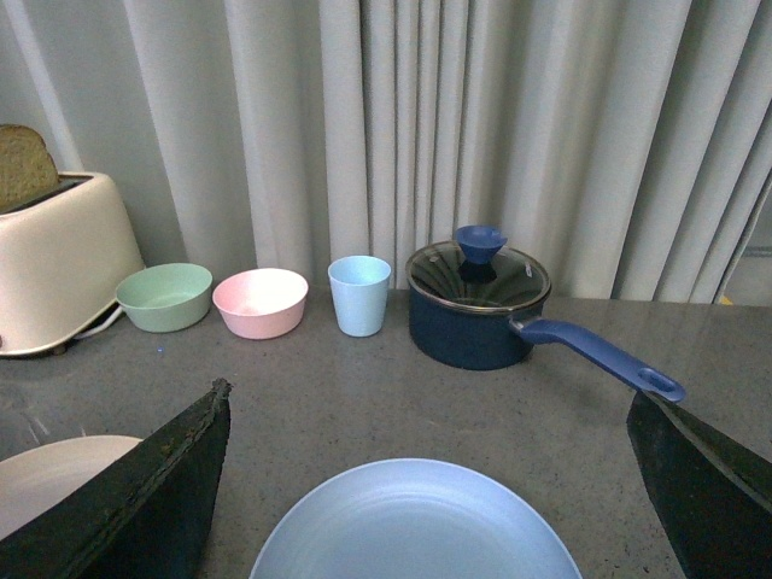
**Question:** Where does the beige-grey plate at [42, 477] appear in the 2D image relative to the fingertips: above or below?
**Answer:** below

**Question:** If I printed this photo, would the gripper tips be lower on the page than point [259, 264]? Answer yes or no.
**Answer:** yes

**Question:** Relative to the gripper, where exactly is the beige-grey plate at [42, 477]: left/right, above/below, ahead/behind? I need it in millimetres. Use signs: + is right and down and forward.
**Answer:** [-293, 258, 188]

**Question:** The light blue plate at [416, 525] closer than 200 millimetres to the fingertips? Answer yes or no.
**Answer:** no

